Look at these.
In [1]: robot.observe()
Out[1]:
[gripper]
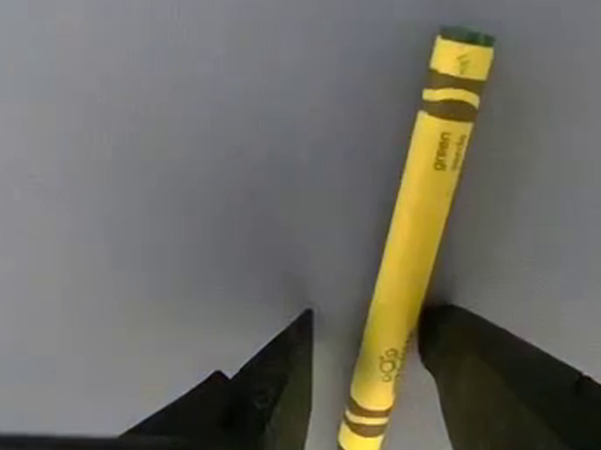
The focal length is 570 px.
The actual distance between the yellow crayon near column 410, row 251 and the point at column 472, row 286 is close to 14 mm.
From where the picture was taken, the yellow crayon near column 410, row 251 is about 89 mm away.
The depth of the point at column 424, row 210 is 86 mm.
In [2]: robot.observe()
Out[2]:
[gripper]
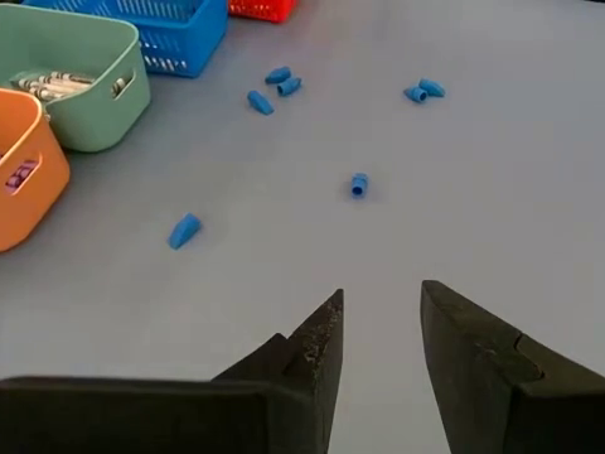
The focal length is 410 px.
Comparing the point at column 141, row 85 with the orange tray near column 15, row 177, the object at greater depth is the point at column 141, row 85.
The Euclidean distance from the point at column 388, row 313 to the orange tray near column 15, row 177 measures 245 mm.
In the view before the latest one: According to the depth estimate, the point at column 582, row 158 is 85 mm from the camera.
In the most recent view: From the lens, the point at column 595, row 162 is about 304 mm away.
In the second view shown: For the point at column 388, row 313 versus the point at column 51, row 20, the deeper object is the point at column 51, row 20.
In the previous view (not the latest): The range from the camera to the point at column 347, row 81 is 84 mm.
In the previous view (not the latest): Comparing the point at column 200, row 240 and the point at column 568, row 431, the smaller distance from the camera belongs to the point at column 568, row 431.
